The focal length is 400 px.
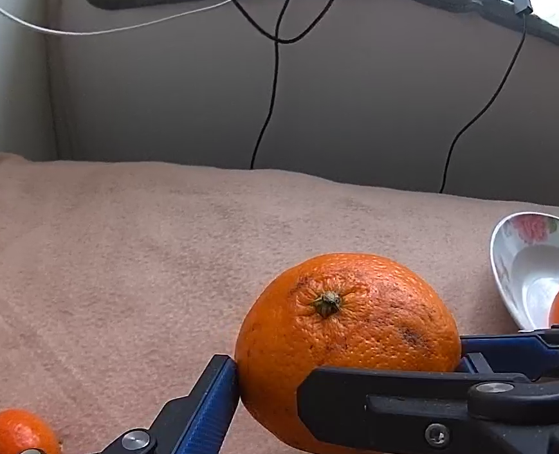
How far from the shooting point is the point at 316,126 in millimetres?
439

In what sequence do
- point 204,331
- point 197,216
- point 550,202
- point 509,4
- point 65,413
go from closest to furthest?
point 65,413
point 204,331
point 197,216
point 509,4
point 550,202

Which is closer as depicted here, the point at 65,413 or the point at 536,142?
the point at 65,413

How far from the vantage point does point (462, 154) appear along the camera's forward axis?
1.527ft

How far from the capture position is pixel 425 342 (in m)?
0.10

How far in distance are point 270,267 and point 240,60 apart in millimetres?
255

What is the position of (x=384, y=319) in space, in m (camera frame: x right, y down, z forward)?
(0.027, 0.024, 0.100)

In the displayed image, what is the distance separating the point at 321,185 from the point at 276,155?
0.510 ft

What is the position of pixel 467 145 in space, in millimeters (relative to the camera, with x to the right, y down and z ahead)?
(237, -109, 458)

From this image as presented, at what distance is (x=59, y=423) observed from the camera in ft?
0.48

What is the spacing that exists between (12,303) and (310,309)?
190 millimetres

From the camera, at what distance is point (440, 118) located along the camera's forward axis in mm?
435

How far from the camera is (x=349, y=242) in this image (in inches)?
10.51

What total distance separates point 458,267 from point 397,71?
0.25 meters

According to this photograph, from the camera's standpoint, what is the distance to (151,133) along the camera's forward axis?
442 millimetres

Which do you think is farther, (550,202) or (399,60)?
(550,202)

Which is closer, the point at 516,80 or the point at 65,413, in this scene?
the point at 65,413

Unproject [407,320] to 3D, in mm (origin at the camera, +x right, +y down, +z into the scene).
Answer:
(34, 25, 100)

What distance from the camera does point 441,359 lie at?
9.5cm

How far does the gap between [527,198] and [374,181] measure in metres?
0.26

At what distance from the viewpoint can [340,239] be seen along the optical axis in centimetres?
26.9

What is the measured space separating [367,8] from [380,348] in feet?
1.24

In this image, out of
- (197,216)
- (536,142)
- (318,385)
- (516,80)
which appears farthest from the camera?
(536,142)
